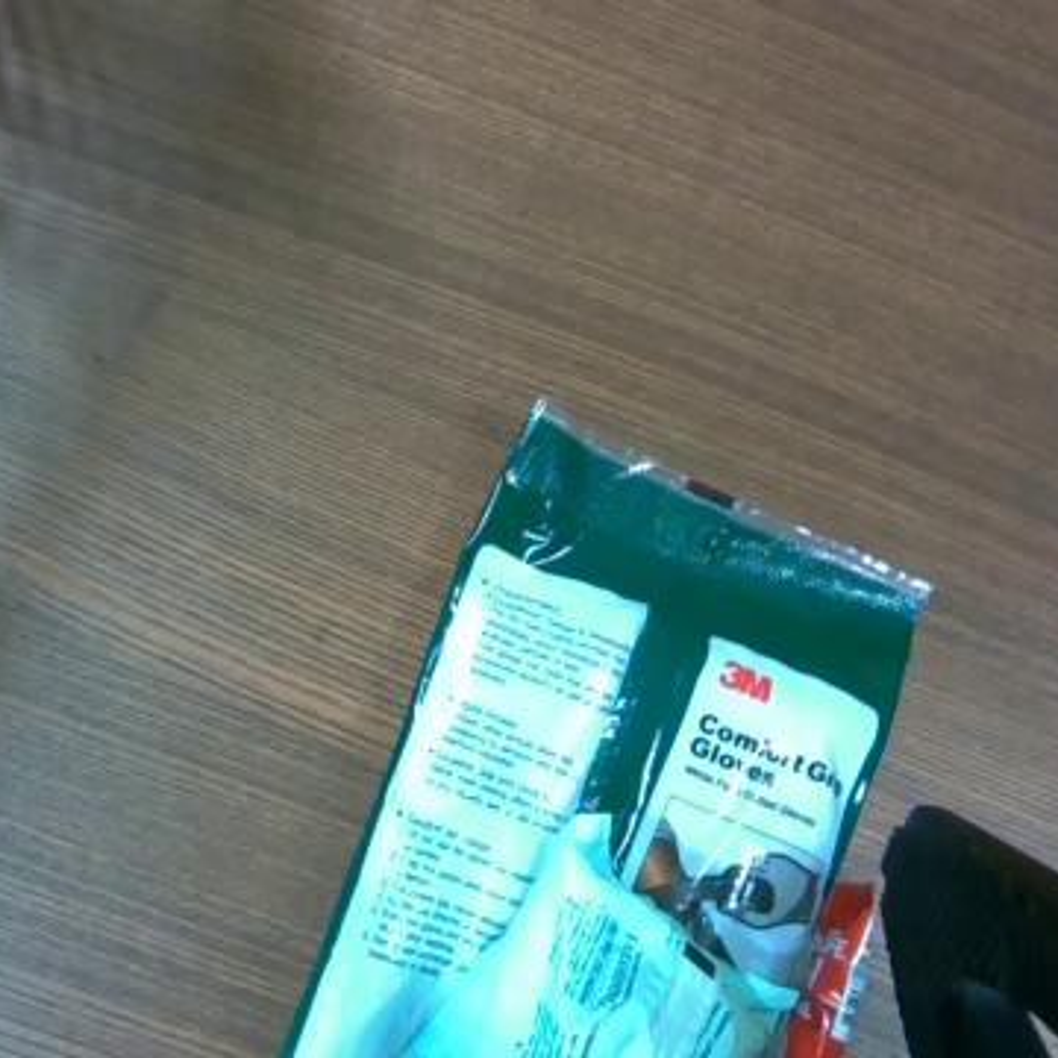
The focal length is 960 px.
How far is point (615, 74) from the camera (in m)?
0.317
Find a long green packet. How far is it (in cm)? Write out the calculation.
Position in the image: (671, 645)
Edges: (407, 724), (833, 877)
Apparent span = √((833 - 407)² + (877 - 724)²) = 453 px
Actual span ≈ 12.7 cm
Depth = focal length × actual span / apparent span = 960 × 12.7 / 453 = 26.9 cm
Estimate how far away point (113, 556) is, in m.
0.275
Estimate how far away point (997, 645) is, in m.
0.295
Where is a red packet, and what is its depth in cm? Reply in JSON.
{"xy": [841, 950], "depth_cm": 25.8}
